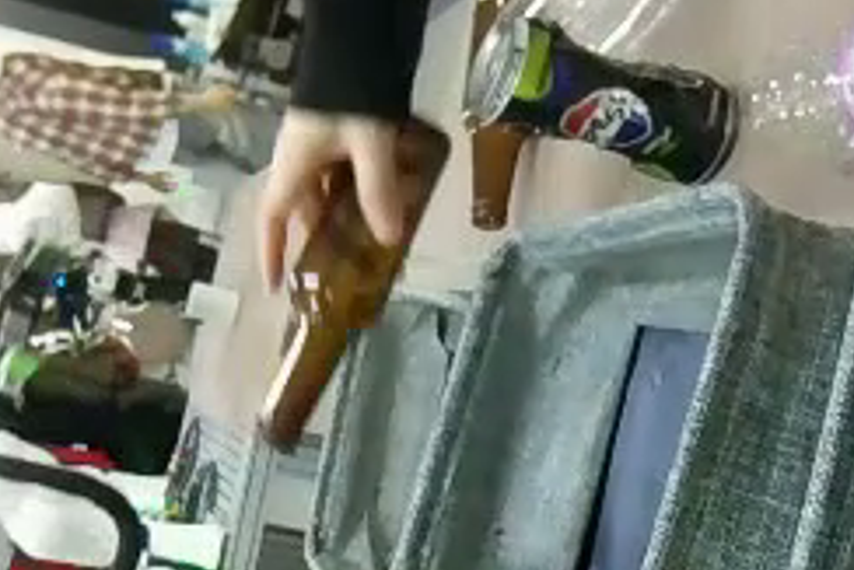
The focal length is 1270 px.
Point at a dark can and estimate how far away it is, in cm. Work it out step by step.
Position in the image: (666, 120)
Opposite edges: (480, 62), (734, 139)
Apparent span = √((734 - 480)² + (139 - 62)²) = 265 px
True span ≈ 13.8 cm
Depth = focal length × true span / apparent span = 1270 × 13.8 / 265 = 66.1 cm
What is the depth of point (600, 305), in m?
0.682
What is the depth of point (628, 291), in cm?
67.0
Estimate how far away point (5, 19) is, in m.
5.287
